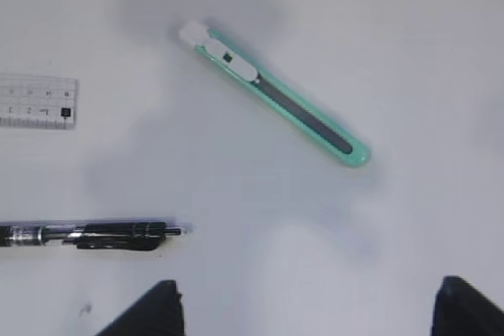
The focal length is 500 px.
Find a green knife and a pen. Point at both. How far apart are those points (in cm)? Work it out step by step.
Green knife: at (275, 95), depth ~ 28.4 cm
Pen: at (85, 235), depth ~ 27.7 cm
Gap across the image ~ 13.1 cm
Depth gap = 28.4 - 27.7 = 0.7 cm
Total distance = sqrt(gap across the image**2 + depth gap**2) = sqrt(13.1**2 + 0.7**2) = 13.1 cm
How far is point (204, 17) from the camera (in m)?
0.29
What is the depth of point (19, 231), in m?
0.28
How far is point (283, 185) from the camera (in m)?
0.29
